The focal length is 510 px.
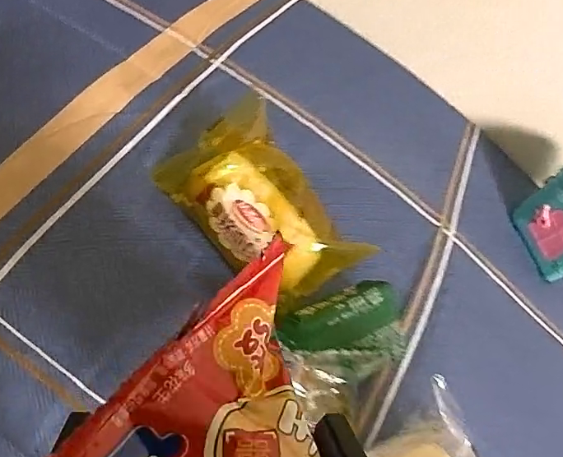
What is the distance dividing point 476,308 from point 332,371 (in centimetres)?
16.7

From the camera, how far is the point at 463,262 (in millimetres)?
343

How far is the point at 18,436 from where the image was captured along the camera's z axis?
175mm

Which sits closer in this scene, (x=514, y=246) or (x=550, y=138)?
(x=514, y=246)

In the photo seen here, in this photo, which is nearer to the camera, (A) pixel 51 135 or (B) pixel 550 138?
(A) pixel 51 135

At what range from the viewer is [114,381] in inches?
8.10

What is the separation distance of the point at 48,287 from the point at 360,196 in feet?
0.654

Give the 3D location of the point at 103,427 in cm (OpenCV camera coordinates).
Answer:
(-3.0, 3.4, 7.7)

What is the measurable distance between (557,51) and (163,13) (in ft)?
1.064

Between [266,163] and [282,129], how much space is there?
0.082m

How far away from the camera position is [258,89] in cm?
33.6

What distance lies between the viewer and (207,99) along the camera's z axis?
311 millimetres

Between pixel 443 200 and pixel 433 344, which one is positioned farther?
pixel 443 200

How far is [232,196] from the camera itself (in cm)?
23.4

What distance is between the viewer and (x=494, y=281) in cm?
35.1

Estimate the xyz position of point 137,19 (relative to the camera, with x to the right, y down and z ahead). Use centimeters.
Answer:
(-9.5, -15.0, 32.6)

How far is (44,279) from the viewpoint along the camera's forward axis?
0.213 meters
